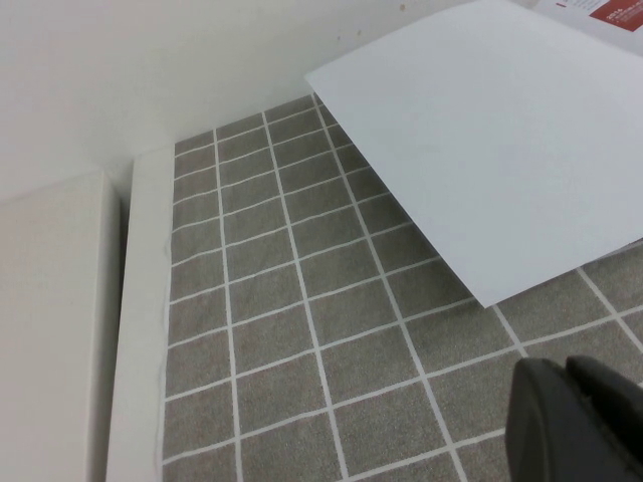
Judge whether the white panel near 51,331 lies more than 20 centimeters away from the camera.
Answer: yes
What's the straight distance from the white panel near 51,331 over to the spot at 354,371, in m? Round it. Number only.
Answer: 0.24
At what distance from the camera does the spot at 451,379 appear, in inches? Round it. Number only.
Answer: 12
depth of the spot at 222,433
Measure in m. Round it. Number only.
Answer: 0.33
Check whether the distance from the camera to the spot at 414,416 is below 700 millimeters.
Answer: yes
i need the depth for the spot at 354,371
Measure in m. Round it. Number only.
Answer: 0.33
